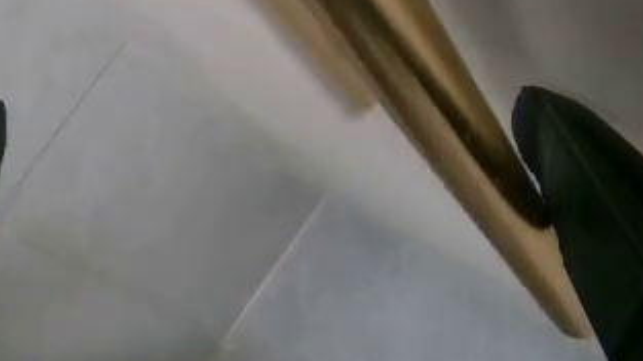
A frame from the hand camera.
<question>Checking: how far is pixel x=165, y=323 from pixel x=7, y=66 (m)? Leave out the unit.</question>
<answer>0.391</answer>
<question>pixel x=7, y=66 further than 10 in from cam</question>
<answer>yes</answer>
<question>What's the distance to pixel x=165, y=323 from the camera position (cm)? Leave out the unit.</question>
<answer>80.8</answer>
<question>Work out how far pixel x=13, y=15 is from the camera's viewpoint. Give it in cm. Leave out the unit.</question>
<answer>51.7</answer>
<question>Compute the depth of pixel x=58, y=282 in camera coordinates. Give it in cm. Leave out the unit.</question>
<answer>67.1</answer>
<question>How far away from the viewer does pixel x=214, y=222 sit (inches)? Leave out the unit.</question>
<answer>31.0</answer>
